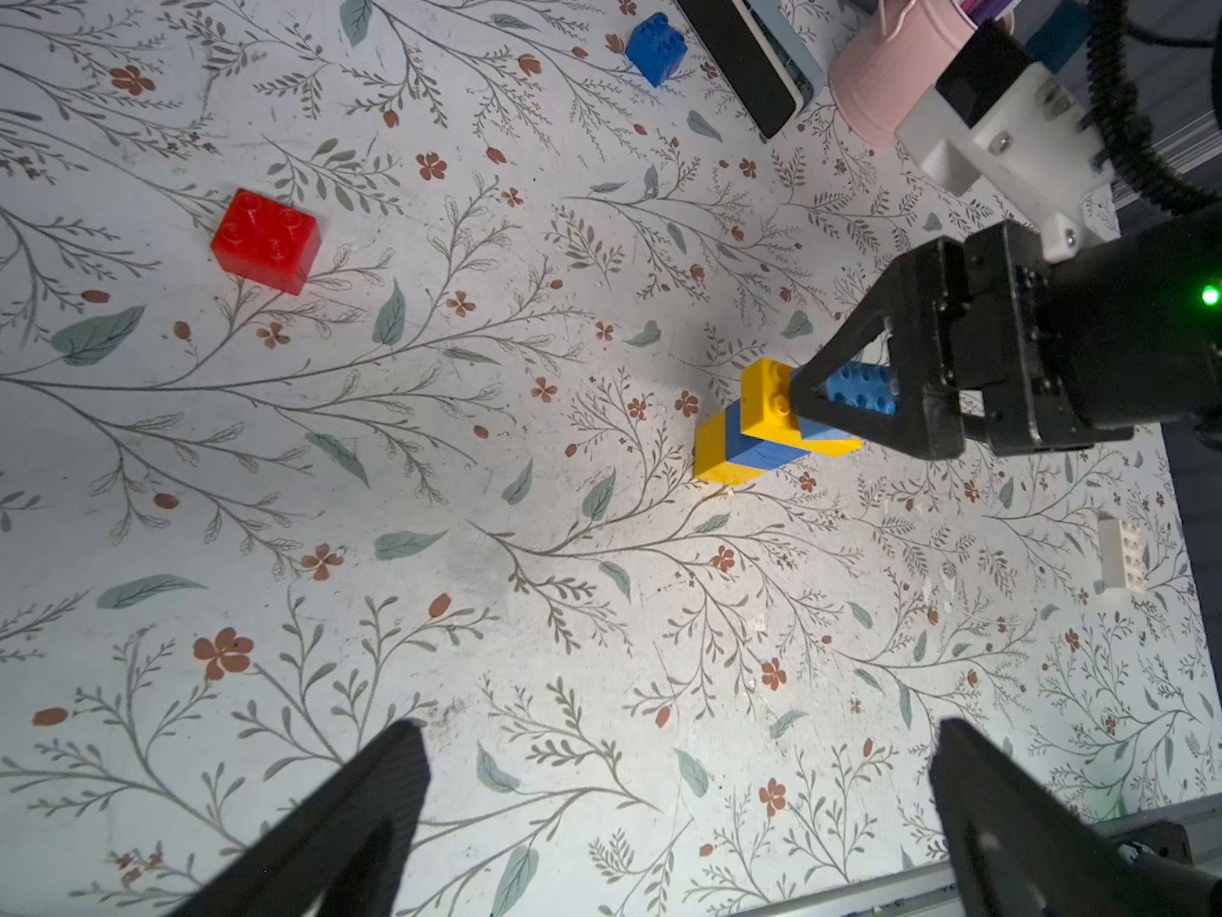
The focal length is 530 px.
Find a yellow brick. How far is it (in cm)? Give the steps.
Pixel: (710, 468)
Opposite edges: (699, 427), (737, 485)
Size in the image = √((737 − 699)² + (485 − 427)²) = 69 px
Physical size ≈ 4.2 cm
Depth = focal length × physical size / size in the image = 530 × 4.2 / 69 = 32.3 cm
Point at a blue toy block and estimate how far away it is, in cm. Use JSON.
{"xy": [657, 46], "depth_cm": 37.5}
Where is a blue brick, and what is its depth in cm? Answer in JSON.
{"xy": [861, 386], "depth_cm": 21.5}
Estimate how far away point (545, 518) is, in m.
0.288
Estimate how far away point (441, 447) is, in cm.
27.3
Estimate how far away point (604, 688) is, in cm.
28.2
